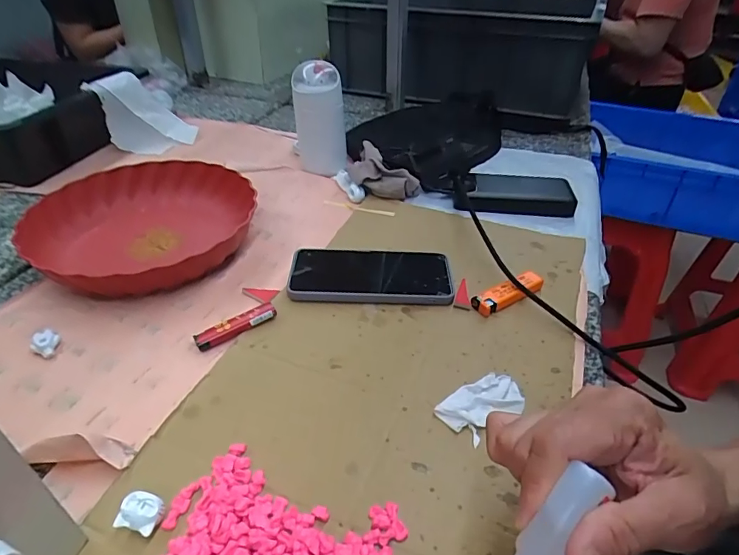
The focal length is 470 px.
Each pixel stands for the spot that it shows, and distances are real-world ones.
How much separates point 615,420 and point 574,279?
1.051 ft

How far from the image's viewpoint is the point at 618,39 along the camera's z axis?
5.163 ft

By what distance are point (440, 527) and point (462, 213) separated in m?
0.406

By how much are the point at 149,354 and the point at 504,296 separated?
33.2 cm

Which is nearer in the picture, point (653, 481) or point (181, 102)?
point (653, 481)

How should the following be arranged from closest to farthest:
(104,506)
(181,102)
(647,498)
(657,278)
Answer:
(647,498) < (104,506) < (181,102) < (657,278)

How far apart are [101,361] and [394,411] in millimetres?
258

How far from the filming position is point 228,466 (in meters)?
0.319

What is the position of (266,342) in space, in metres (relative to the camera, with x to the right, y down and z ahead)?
(-0.091, 0.057, 0.416)

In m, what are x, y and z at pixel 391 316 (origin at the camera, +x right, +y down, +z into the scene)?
(0.021, 0.038, 0.450)

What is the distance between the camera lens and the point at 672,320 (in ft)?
5.498

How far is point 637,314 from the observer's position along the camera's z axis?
4.534ft

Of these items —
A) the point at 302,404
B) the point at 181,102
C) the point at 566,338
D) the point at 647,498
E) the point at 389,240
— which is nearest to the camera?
the point at 647,498

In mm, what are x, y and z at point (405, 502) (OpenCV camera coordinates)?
(24, 148, 308)

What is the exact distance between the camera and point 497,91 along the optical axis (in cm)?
97.1

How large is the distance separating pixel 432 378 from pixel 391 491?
104 mm

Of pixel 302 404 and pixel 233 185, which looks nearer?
pixel 302 404

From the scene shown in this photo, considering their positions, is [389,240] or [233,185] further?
[233,185]

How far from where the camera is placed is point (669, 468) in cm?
20.8

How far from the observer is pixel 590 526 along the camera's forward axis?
19.4 cm

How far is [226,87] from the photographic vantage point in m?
1.022

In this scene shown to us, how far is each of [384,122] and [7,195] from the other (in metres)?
0.598

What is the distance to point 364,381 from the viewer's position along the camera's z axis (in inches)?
15.26
